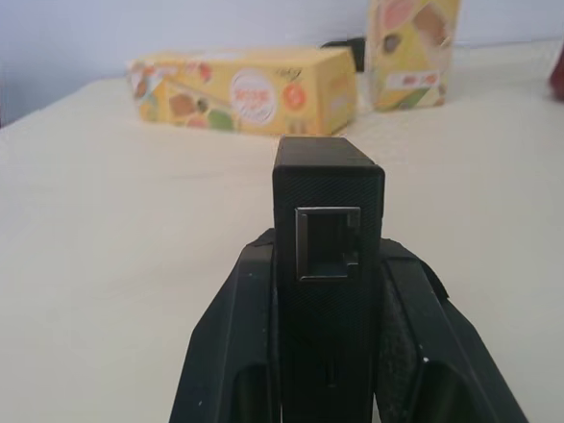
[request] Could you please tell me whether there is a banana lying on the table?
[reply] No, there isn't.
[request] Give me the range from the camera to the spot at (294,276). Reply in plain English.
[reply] The camera is 3 in from the spot at (294,276).
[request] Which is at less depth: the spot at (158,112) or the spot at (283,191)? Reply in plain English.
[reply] The spot at (283,191).
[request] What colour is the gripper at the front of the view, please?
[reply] Black
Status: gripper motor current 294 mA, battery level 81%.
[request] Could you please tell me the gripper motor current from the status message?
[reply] The gripper motor current is 294 mA.
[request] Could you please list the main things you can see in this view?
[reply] Gripper, two cartons, pale tabletop
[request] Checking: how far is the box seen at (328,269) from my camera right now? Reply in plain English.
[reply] The box seen at (328,269) sits about 3 in away.
